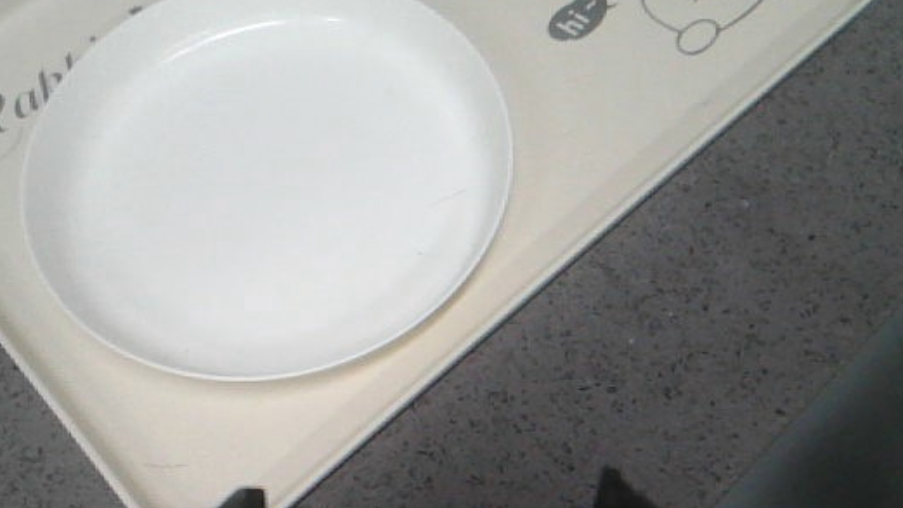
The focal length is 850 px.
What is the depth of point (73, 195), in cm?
33.1
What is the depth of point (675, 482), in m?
0.283
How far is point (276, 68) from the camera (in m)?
0.358
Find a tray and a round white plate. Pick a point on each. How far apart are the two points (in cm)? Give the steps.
Tray: at (621, 73), depth: about 35.1 cm
Round white plate: at (267, 177), depth: about 33.7 cm
Difference across the image: about 15.0 cm
Depth difference = 35.1 - 33.7 = 1.4 cm
Distance = sqrt(difference across the image^2 + depth difference^2) = sqrt(15.0^2 + 1.4^2) = 15.1 cm
